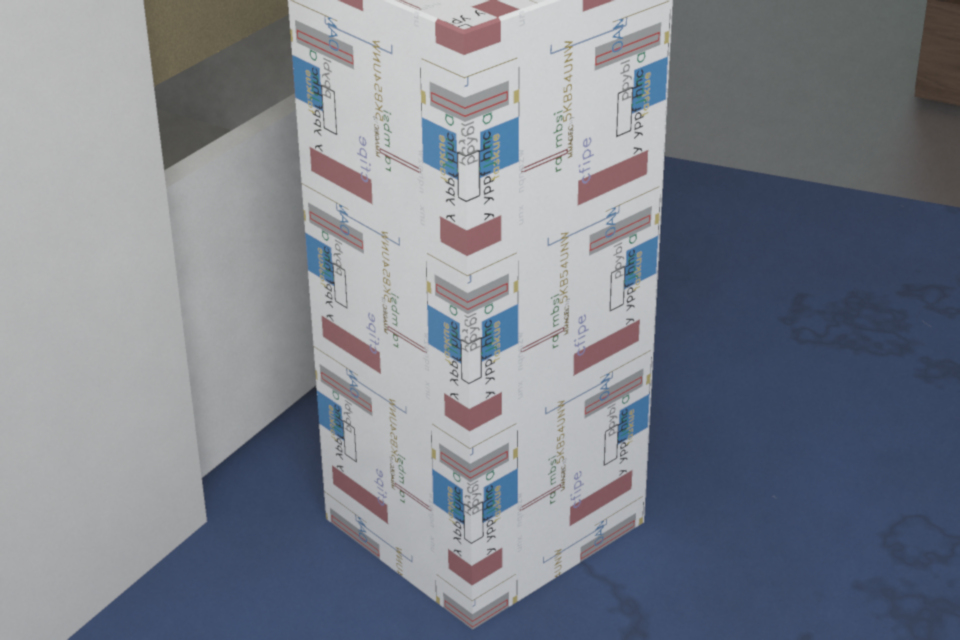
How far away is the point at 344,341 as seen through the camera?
48.0cm

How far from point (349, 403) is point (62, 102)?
0.409ft

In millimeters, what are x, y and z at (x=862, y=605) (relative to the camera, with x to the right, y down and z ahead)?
(113, 84, 494)

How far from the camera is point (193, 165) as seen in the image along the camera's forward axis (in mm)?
496

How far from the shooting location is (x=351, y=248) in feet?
1.505

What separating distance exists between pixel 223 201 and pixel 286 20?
0.214 m

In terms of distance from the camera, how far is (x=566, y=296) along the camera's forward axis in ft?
1.487

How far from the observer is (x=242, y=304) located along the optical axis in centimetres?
53.2

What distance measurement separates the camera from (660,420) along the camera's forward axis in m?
0.574

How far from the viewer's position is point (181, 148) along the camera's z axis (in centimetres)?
73.6

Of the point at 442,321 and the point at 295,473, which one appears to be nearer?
the point at 442,321

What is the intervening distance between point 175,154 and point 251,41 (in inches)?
2.36

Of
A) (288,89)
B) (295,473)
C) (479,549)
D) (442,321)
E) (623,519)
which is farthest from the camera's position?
(288,89)

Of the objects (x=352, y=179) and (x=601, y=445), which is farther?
(x=601, y=445)

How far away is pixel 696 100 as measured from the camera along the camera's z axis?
2493mm

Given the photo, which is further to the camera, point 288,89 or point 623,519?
point 288,89

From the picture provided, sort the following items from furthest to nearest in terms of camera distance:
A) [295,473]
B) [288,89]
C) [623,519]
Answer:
[288,89]
[295,473]
[623,519]

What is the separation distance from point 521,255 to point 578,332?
0.040m

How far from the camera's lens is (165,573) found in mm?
509

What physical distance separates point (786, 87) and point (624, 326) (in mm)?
2125

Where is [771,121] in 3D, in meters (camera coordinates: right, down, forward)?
(0.423, -0.288, 2.430)

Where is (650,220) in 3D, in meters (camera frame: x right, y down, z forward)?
(0.047, -0.028, 0.466)

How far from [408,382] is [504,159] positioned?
7.9cm
